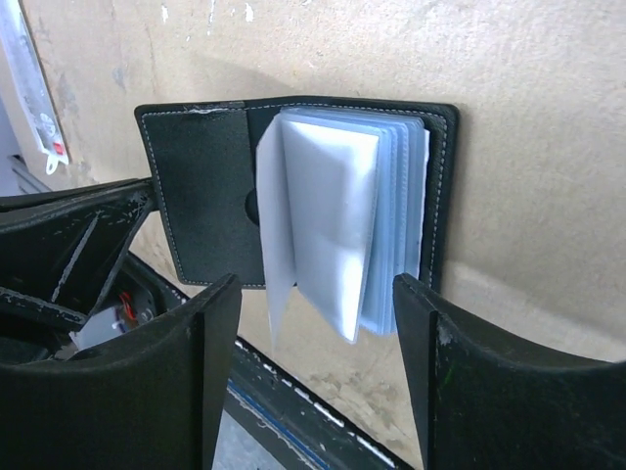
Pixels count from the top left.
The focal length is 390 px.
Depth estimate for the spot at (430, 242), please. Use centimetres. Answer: Roughly 15.4 centimetres.
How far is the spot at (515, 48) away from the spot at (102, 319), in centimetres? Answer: Roughly 49.1 centimetres.
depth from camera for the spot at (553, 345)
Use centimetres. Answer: Roughly 14.5 centimetres.
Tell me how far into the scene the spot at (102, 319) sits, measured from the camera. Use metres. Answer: Roughly 0.456 metres.
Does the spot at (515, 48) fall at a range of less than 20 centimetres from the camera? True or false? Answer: True.
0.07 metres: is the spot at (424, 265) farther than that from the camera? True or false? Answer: True.
